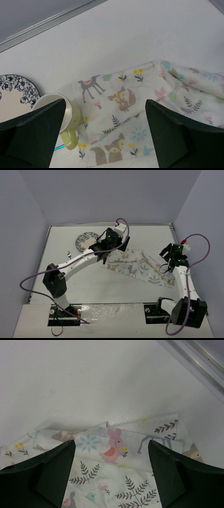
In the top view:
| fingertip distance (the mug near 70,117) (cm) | 14.3 |
